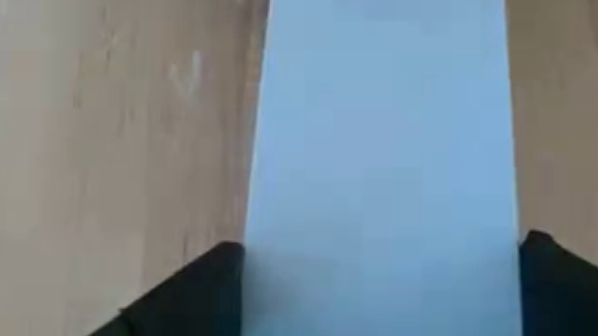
The distance between the camera and the flat white cover at pixel x=378, y=212 comes out to 99 mm.
Seen from the camera, the spot at x=397, y=0 lies at a depth of 115 mm.
Comparing how far the spot at x=134, y=212 and the spot at x=120, y=15 are from the camera, the farther is the spot at x=120, y=15.
In this image, the depth of the spot at x=121, y=237 is roughly 161 mm.
